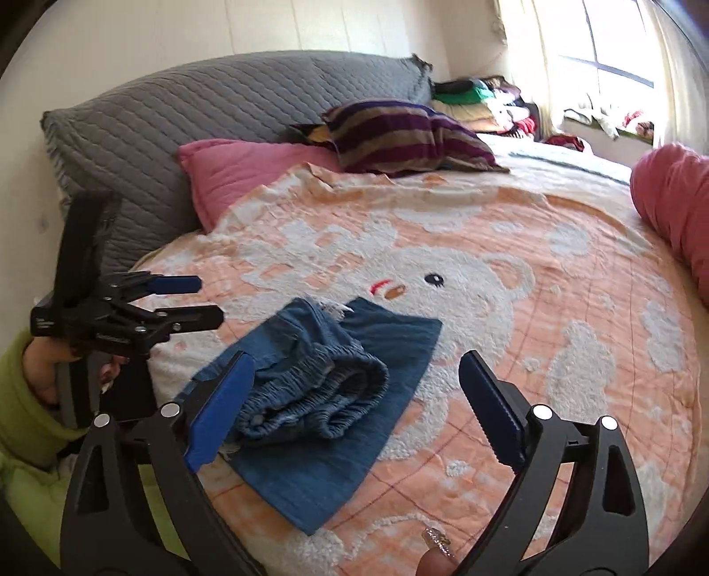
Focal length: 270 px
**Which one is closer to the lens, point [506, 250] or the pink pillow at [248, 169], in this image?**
point [506, 250]

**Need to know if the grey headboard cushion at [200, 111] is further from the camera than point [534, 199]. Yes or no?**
Yes

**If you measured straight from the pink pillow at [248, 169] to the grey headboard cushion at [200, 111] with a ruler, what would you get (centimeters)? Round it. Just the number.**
30

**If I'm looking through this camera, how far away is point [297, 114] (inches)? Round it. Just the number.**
36

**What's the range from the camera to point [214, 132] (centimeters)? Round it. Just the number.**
71

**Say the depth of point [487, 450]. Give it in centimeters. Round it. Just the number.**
17

